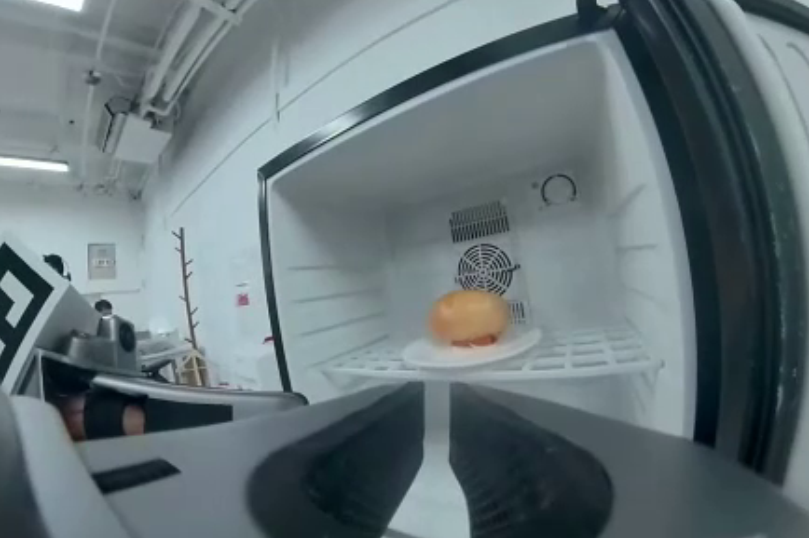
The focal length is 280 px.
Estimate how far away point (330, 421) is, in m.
0.071
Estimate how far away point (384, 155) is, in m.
0.288
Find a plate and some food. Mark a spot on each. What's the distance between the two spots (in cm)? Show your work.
Plate: at (424, 352), depth ≈ 29.3 cm
Food: at (470, 319), depth ≈ 28.6 cm
Offset in the image plane ≈ 6.3 cm
Depth offset = 29.3 - 28.6 = 0.7 cm
Total distance = sqrt(offset in the image plane^2 + depth offset^2) = sqrt(6.3^2 + 0.7^2) = 6.3 cm
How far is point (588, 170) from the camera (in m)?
0.329
